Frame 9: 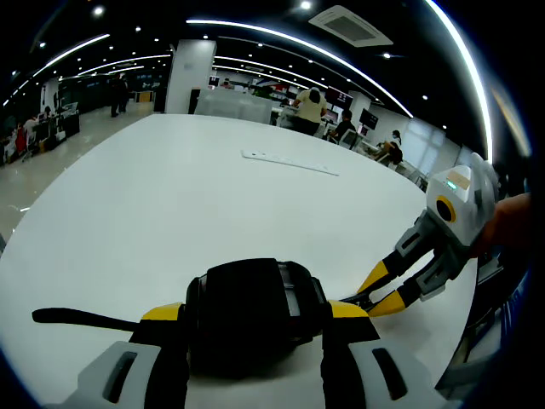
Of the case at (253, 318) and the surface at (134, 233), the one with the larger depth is the surface at (134, 233).
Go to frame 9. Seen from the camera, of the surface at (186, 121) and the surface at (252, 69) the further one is the surface at (252, 69).
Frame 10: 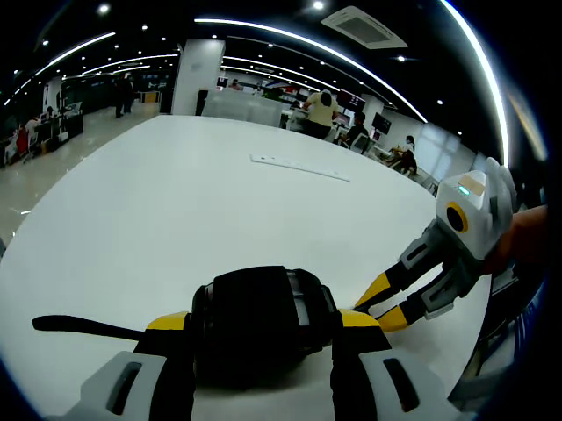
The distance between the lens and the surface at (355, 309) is 0.171 metres.
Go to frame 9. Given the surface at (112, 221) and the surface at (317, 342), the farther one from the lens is the surface at (112, 221).
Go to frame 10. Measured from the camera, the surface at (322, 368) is 0.118 metres away.
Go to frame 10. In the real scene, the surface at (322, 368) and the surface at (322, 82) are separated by 7.391 metres, point to point.
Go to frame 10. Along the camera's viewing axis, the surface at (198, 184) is 0.284 metres out.
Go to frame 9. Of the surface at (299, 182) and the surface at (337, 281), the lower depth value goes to the surface at (337, 281).
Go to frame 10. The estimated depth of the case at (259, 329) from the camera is 0.069 metres.
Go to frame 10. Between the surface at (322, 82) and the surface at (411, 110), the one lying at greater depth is the surface at (322, 82).
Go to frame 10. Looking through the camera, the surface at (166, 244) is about 0.179 metres away.
